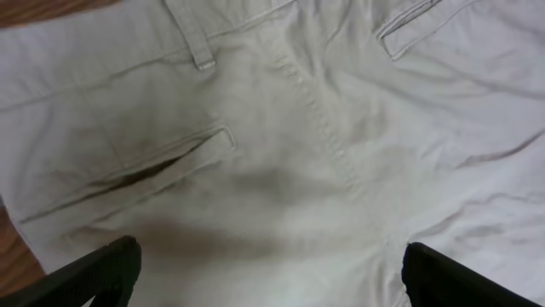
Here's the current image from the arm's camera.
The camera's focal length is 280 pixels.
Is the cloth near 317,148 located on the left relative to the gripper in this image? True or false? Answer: False.
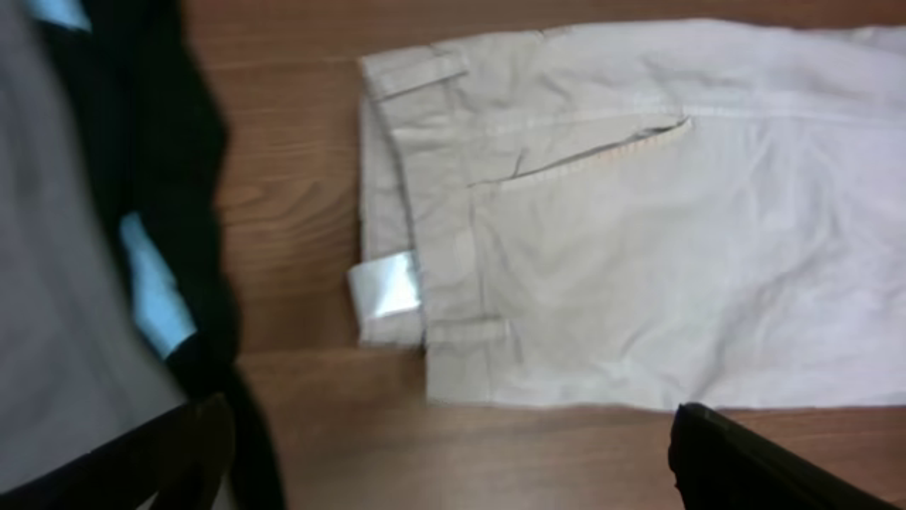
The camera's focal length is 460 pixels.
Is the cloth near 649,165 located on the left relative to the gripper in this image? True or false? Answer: False.
